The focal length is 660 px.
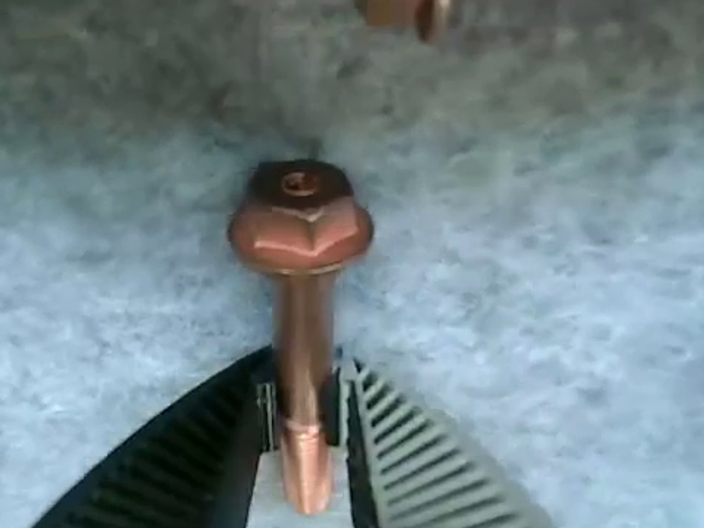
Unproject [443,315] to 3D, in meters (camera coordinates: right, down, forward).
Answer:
(0.014, 0.008, 0.102)

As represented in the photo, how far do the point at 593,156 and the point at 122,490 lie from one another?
2.96 inches

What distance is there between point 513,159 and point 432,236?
0.015 m

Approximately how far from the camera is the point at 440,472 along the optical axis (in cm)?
9.3

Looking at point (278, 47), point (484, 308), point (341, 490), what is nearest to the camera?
point (278, 47)

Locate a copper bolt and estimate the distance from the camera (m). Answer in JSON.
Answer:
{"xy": [299, 305], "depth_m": 0.096}

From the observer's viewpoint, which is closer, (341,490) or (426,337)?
(426,337)

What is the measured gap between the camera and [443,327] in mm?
104

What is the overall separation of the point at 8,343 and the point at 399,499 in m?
0.071

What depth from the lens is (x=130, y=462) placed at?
93mm

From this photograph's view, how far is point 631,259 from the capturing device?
0.094 m

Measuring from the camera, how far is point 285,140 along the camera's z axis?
0.086 m

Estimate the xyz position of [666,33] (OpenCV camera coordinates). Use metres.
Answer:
(0.035, -0.026, 0.076)

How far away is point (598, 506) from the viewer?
12.6cm

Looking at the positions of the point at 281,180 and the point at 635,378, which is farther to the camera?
the point at 635,378

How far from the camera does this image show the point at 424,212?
0.301ft

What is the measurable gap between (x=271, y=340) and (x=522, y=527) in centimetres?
4.6

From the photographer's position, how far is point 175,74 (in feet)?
0.269
